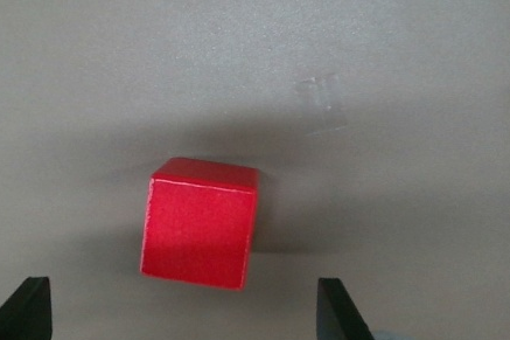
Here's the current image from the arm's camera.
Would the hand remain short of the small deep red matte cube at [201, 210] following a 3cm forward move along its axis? Yes
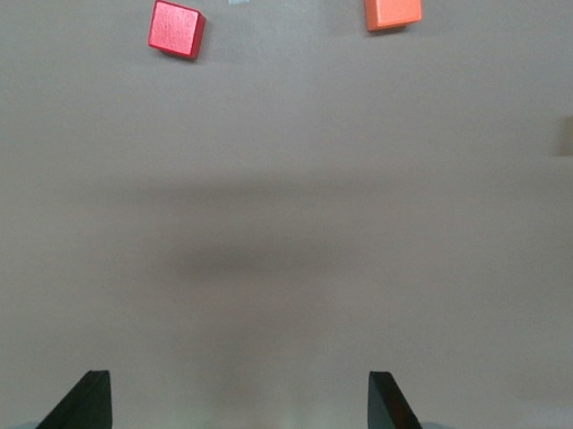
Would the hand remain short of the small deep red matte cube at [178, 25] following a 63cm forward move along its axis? No
